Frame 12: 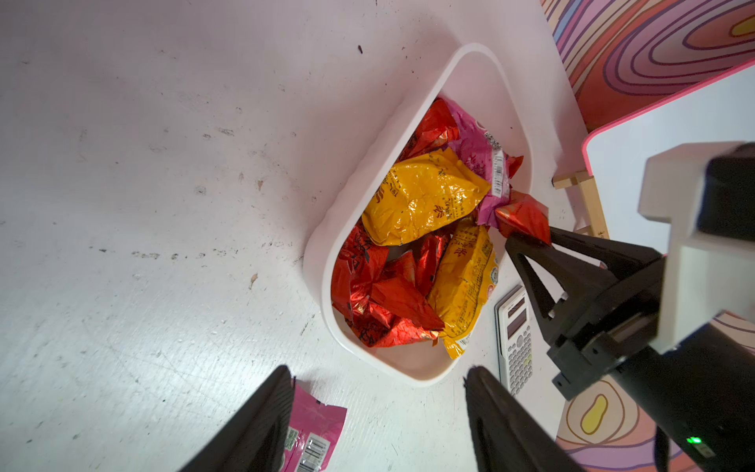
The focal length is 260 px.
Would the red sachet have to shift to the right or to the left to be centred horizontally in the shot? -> left
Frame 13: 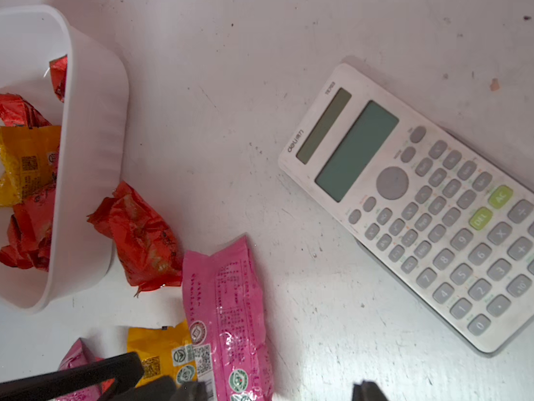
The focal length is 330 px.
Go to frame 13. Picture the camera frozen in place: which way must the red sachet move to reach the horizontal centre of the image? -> right
